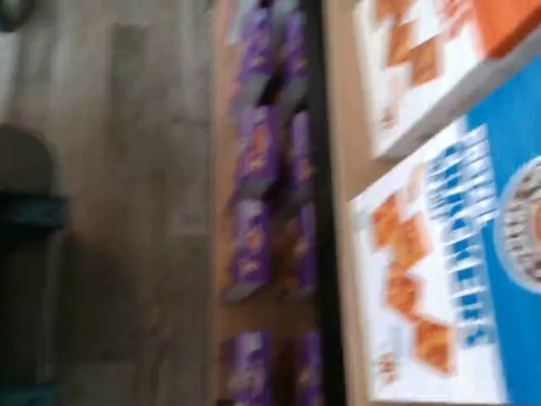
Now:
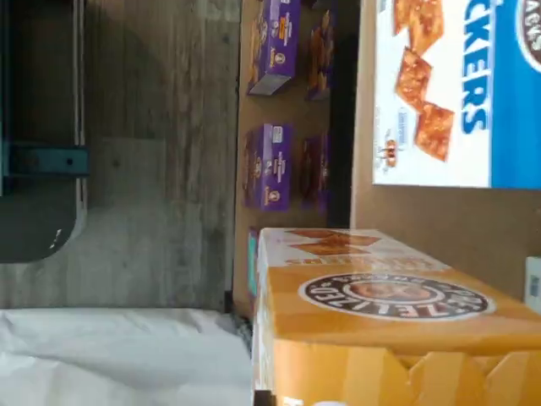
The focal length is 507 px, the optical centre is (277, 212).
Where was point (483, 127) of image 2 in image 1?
[486, 341]
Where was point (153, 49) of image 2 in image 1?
[125, 267]
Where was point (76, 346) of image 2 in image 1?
out of view
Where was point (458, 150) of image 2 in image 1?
[464, 366]
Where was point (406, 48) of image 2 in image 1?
[387, 264]
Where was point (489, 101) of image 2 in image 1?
[490, 316]
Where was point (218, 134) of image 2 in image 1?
[190, 346]
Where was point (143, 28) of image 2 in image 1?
[115, 248]
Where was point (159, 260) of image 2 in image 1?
out of view
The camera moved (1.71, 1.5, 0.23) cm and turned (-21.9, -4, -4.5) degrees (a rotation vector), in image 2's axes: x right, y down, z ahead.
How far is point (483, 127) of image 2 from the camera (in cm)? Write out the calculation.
Same point in image 1: (486, 341)
Lens distortion: small
With the camera's turn undone = (486, 341) rotated by (21.9, 4, 4.5) degrees = (519, 163)
Shift in x = 519 - 483 = 36 px
Pixels from centre = 519 - 277 = 242 px
Depth = (focal length * move right - pixels from centre * move ahead) / shift = (507 * 1.71 - 242 * 0.23) / 36 = (866.97 - 55.66) / 36 = 811.31 / 36 = 22.5 cm
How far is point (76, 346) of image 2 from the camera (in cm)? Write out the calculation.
Same point in image 1: out of view, so can't triangulate
Depth ~ 99.1 cm
